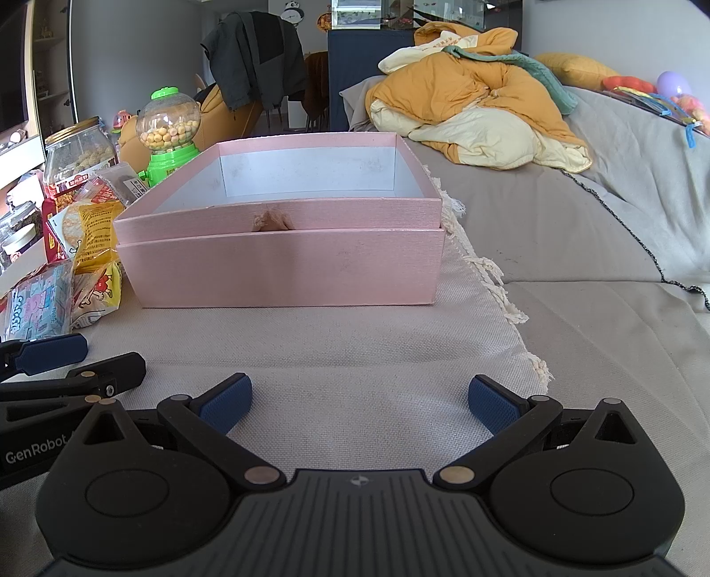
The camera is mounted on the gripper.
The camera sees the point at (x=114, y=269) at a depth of 18.1 cm.
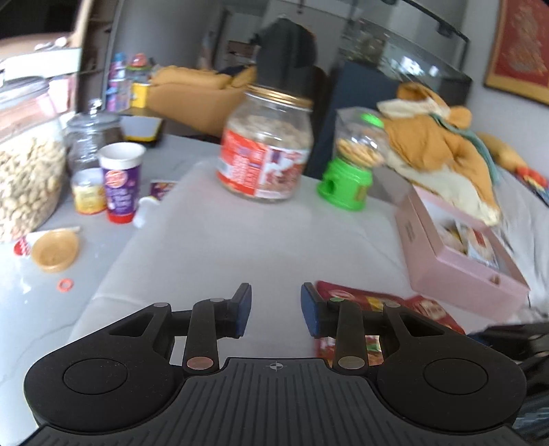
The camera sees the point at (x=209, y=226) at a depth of 26.0 cm.
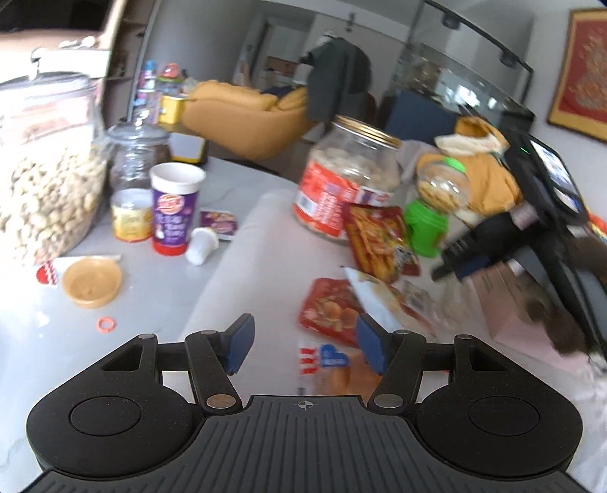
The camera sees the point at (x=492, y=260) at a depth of 22.7 cm.
